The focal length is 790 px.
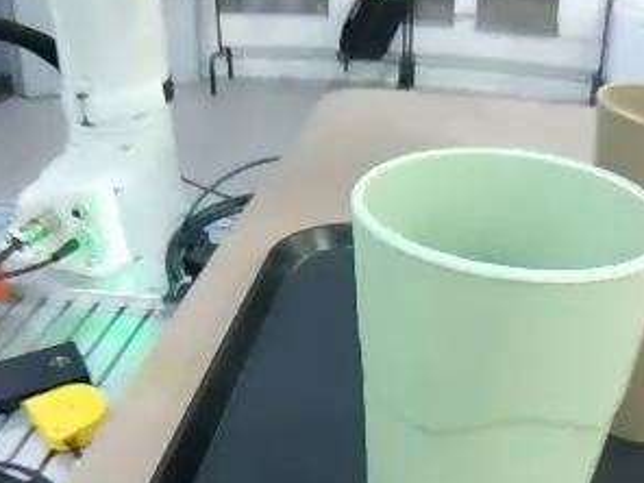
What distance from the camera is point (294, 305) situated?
0.475 metres

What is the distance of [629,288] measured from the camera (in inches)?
6.96

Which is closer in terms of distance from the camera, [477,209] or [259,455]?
[477,209]

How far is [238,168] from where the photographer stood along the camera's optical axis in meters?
3.139

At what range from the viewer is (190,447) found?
343 mm

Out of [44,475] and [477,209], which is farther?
[44,475]

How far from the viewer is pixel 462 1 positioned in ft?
12.710

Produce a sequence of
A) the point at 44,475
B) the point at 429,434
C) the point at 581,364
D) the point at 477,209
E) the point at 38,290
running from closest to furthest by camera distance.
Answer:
the point at 581,364 → the point at 429,434 → the point at 477,209 → the point at 44,475 → the point at 38,290

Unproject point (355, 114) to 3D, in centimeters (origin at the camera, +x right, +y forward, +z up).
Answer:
(3.5, 83.0, 13.6)

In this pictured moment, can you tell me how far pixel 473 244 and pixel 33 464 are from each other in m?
0.433

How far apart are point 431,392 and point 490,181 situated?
0.259 ft

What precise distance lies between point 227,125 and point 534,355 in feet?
11.496

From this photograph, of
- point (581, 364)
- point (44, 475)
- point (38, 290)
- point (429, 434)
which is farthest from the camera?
point (38, 290)

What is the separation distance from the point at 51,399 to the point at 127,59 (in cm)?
32.8

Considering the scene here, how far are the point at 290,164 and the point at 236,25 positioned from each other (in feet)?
12.052

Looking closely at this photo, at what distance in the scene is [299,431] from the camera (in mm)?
368

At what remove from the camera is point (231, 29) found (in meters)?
4.175

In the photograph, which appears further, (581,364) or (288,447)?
(288,447)

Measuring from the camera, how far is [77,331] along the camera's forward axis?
0.722m

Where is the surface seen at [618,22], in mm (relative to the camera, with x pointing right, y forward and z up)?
(1445, 3628, 1116)

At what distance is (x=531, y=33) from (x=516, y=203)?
3.900m

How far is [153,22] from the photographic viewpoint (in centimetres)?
72.4

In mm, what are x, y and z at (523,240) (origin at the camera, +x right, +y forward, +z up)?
(64, 248, 1)
